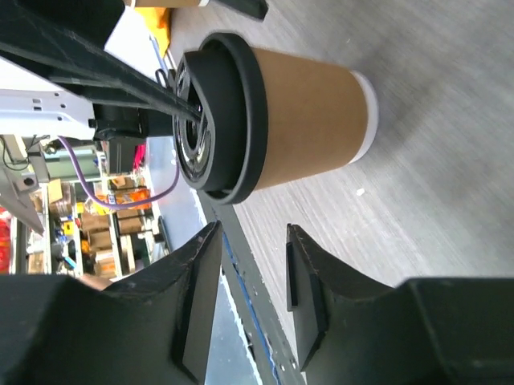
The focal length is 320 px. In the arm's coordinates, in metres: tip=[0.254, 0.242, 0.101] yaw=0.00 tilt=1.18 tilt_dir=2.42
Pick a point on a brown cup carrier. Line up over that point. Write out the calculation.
Brown cup carrier: pixel (286, 118)
Spot straight below the gripper: (382, 207)
Gap right in the picture ~ 0.004 m
Gap up in the picture ~ 0.052 m
Picture right, in the arm's axes = (cos(yaw), sin(yaw)) = (cos(0.00), sin(0.00)) = (1.000, 0.000)
Picture up, in the arm's axes = (-sin(yaw), cos(yaw)) = (0.000, 1.000)
Move = gap right * picture right + gap up * picture up = 0.004 * (1.000, 0.000) + 0.052 * (0.000, 1.000) = (0.004, 0.052) m
Target = tip + move = (0.254, 0.242) + (0.004, 0.052) = (0.258, 0.294) m
Distance to move = sqrt(0.004**2 + 0.052**2) = 0.052 m
Lined up before the move (within 0.02 m)? 0.052 >= 0.02, so no
